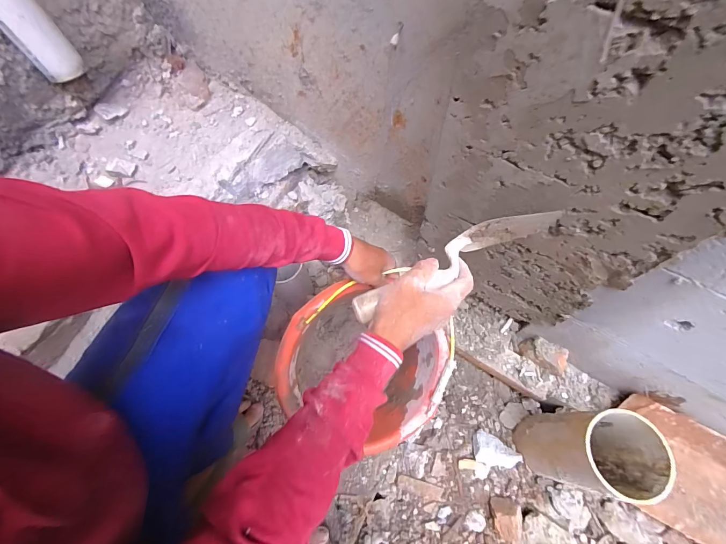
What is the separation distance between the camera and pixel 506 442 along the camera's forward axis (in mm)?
705

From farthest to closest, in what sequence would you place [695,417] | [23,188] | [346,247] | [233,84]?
[233,84], [695,417], [346,247], [23,188]

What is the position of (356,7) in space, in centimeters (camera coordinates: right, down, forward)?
(-1.0, -38.2, 48.3)

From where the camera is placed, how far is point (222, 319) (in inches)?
16.77

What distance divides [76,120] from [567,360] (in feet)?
3.936

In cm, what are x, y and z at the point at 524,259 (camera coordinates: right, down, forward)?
(25.4, -2.0, 52.9)

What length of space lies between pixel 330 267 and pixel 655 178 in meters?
0.656

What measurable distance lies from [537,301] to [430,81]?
0.414 metres

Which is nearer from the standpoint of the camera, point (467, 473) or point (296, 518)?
point (296, 518)

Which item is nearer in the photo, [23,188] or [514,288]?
[23,188]

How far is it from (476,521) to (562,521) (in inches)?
6.27

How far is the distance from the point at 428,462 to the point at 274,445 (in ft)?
1.556

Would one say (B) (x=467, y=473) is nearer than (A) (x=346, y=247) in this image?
No

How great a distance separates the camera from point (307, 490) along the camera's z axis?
30.1 cm

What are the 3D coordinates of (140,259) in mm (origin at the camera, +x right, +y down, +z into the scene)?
(-207, -12, 312)

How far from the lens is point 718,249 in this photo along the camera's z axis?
35.0 cm

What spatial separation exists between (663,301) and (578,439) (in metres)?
0.227

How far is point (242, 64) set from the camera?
0.744m

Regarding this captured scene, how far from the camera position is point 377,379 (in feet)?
1.099

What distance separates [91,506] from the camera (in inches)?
9.44

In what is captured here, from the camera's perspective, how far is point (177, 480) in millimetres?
500

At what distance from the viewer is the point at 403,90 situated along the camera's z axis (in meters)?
0.556

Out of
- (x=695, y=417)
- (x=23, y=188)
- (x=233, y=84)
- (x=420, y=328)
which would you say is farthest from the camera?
(x=233, y=84)
